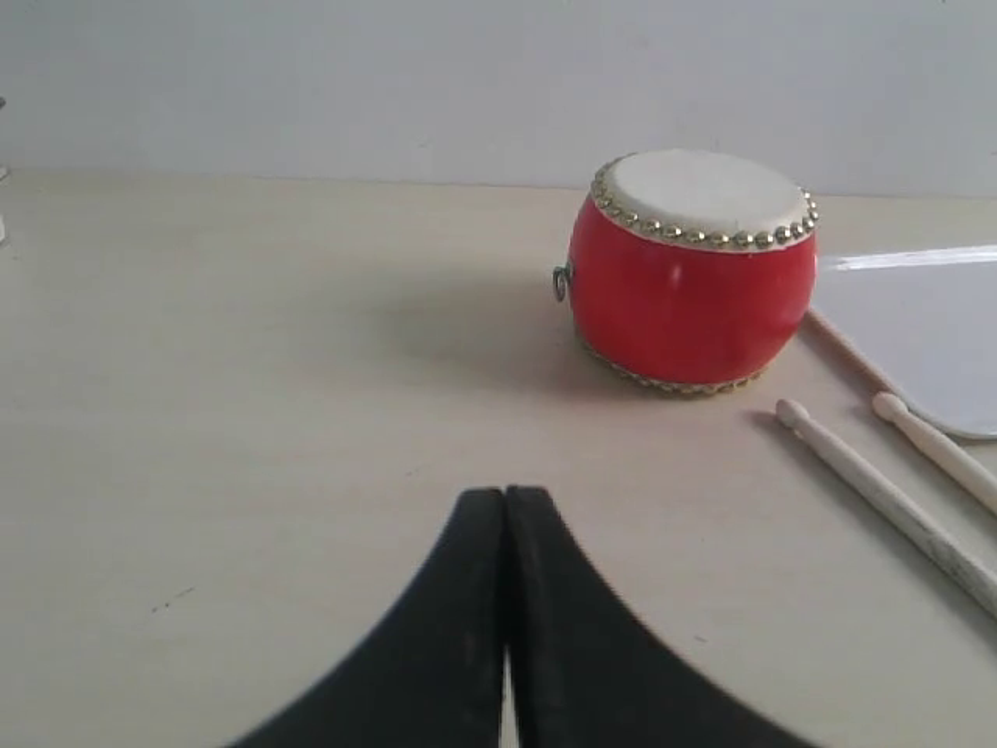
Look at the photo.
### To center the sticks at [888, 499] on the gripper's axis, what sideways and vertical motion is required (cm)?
18.7 centimeters right / 13.1 centimeters down

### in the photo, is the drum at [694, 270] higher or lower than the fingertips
Higher

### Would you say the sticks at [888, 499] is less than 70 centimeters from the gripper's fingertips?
Yes

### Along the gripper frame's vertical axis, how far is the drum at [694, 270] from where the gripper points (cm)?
3.0 centimeters down

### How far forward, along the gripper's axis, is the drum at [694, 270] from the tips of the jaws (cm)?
27.1 centimeters

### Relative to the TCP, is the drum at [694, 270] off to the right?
Yes

